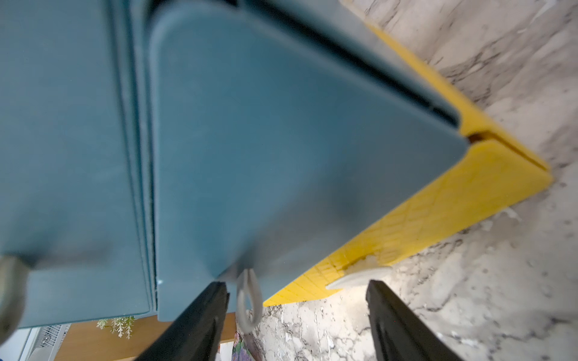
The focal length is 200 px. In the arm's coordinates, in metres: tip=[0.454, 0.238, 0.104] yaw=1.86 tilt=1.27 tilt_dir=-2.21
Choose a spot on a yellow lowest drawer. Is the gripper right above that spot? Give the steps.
Yellow lowest drawer: at (416, 226)
Spot straight below the gripper: (291, 294)
Error right in the picture ≈ 0.038 m
Error up in the picture ≈ 0.028 m
Picture right, in the arm's axes = (cos(yaw), sin(yaw)) = (cos(1.86), sin(1.86)) = (-0.285, 0.958)
Picture up, in the arm's axes = (-sin(yaw), cos(yaw)) = (-0.958, -0.285)
Move = error right * picture right + error up * picture up = 0.038 * (-0.285, 0.958) + 0.028 * (-0.958, -0.285) = (-0.038, 0.028) m
New position = tip + move = (0.454, 0.238) + (-0.038, 0.028) = (0.416, 0.266) m
Distance to move = sqrt((-0.038)^2 + 0.028^2) = 0.047 m
Lined up (within 0.02 m)? 0.047 >= 0.02, so no
